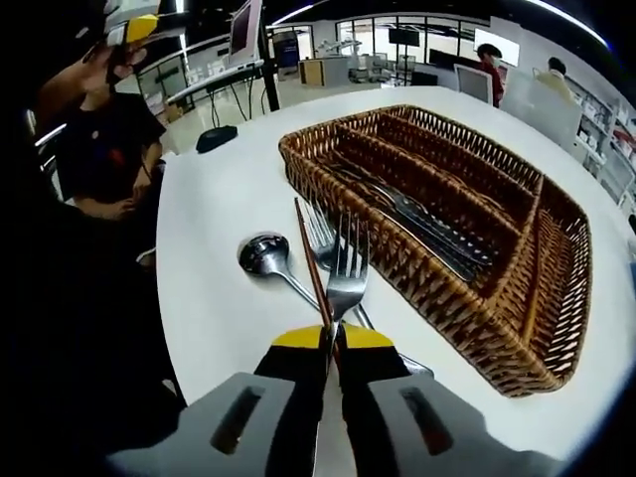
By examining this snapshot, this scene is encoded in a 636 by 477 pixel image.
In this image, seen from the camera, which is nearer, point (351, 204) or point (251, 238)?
point (351, 204)

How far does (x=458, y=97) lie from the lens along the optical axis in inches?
23.55

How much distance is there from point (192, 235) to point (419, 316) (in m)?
0.241

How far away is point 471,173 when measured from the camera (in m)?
0.206

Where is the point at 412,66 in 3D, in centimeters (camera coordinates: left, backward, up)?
(-187.4, -337.7, 376.0)

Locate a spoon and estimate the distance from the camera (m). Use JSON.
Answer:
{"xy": [262, 253], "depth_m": 0.169}

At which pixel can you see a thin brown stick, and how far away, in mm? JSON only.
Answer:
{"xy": [308, 253], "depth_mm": 174}

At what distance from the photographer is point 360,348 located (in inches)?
3.35

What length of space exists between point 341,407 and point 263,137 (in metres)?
0.416

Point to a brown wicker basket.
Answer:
(513, 364)

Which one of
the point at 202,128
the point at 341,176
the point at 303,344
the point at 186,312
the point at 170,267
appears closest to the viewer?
the point at 303,344

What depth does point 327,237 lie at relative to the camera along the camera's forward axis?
0.612 ft

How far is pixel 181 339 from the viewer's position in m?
0.124

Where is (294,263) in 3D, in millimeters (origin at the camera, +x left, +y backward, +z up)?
(29, -169, -27)

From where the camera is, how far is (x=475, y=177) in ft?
0.669

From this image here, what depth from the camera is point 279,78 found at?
4750 mm

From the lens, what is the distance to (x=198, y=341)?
0.408ft

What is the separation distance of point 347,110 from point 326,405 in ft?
1.665

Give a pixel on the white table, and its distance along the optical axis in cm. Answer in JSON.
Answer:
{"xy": [208, 199], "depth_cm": 24.5}

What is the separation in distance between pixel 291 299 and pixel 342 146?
0.204 metres

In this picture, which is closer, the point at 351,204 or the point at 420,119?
the point at 351,204

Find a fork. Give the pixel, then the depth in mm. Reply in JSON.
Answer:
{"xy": [345, 271], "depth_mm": 150}
